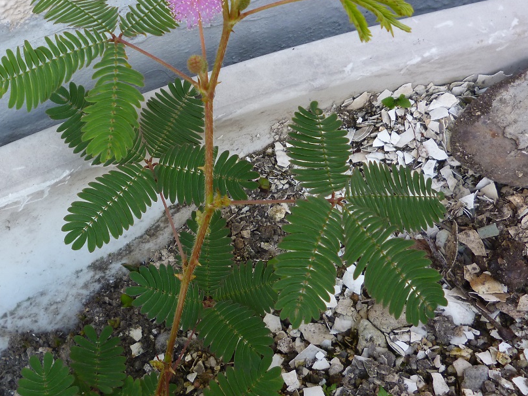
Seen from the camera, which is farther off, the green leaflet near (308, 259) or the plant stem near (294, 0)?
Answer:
the green leaflet
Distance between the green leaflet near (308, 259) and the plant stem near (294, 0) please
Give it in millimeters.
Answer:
85 millimetres
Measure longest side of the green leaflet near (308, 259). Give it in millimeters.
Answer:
41 millimetres
